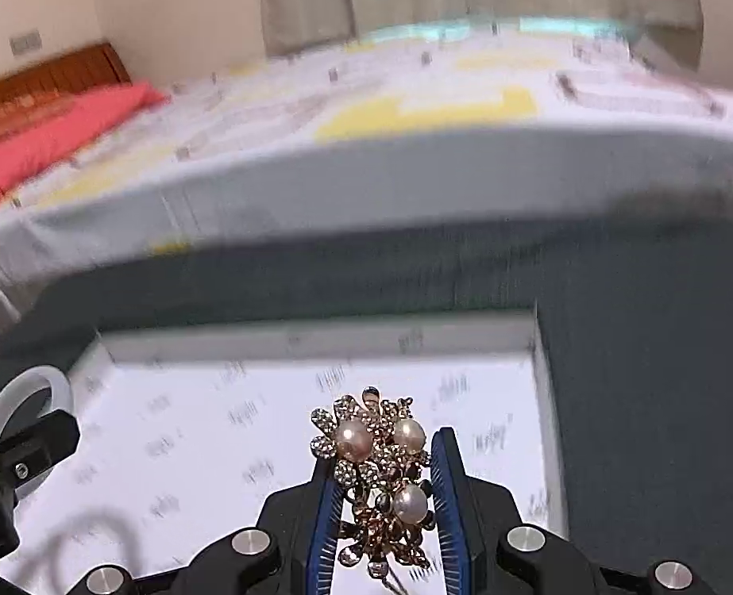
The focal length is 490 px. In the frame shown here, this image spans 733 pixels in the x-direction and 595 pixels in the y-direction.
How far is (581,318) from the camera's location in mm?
309

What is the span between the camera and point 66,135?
1.18 meters

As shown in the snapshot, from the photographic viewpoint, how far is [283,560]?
74mm

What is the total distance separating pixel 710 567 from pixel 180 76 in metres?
2.34

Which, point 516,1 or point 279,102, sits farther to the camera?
point 516,1

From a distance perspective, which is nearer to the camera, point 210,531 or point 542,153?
point 210,531

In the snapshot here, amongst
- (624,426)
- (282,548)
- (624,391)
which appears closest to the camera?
(282,548)

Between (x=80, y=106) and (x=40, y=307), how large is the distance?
1.12 meters

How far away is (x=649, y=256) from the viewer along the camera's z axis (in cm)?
35.9

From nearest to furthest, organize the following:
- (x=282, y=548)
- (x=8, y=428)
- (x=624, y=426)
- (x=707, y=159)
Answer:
(x=282, y=548) → (x=8, y=428) → (x=624, y=426) → (x=707, y=159)

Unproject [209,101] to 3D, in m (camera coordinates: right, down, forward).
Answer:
(-0.425, -0.532, 1.191)

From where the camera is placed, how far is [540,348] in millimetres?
250

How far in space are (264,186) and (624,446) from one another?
0.45 metres

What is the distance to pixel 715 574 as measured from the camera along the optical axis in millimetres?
143

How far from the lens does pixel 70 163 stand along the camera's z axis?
1046 millimetres

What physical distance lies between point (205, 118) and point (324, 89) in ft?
0.87

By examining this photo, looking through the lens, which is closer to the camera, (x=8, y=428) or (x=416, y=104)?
(x=8, y=428)

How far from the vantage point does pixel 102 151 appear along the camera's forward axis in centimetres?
100.5

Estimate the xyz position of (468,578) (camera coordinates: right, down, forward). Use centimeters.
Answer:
(1.6, 4.6, 6.9)

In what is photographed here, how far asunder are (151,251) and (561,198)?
49.1 centimetres

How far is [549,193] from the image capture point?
17.40 inches

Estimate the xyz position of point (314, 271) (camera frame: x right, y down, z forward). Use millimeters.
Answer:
(-48, -24, 441)

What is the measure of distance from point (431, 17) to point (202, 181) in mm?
1383
